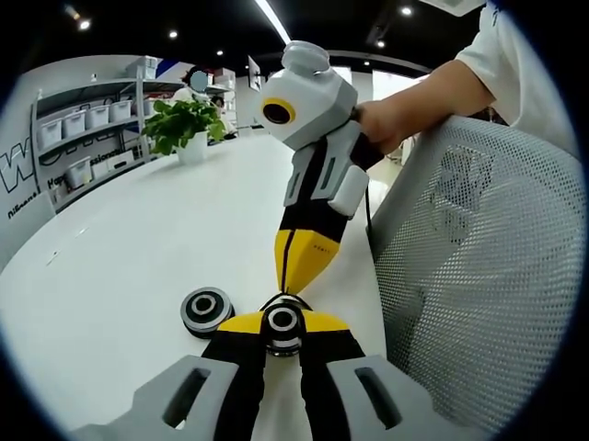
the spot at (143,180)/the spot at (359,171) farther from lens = the spot at (143,180)
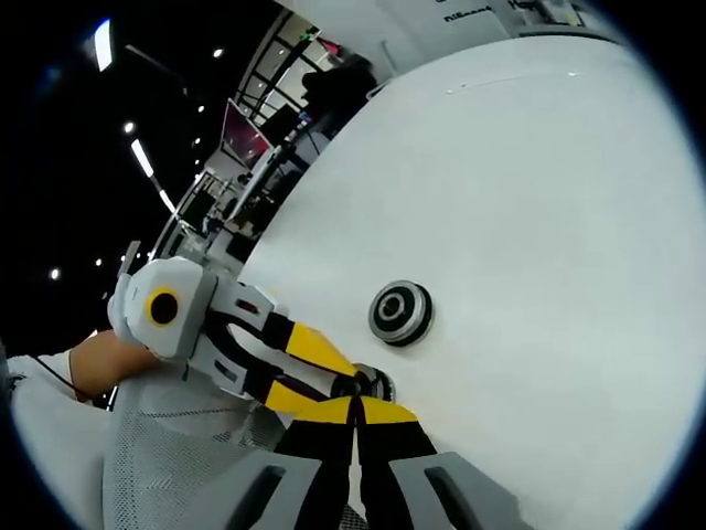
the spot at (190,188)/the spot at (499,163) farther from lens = the spot at (190,188)
